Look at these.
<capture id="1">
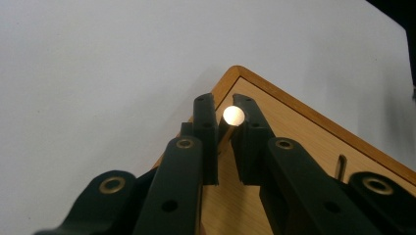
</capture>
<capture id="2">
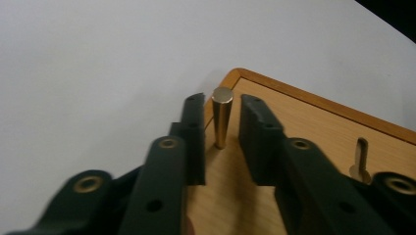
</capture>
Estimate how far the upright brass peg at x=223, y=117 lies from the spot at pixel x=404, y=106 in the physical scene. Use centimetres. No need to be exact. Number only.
25
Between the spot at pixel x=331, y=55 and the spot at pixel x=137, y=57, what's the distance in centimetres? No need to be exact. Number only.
20
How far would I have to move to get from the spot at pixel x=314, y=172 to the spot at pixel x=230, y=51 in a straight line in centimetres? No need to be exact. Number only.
14
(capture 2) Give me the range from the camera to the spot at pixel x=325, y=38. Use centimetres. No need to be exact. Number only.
24
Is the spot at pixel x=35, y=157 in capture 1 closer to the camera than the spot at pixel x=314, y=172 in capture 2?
No.
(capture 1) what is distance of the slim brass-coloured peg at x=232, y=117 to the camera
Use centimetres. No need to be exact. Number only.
9
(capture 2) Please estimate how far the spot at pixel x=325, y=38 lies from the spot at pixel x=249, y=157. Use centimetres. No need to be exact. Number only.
21
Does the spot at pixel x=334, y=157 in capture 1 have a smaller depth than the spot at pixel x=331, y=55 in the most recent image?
Yes.
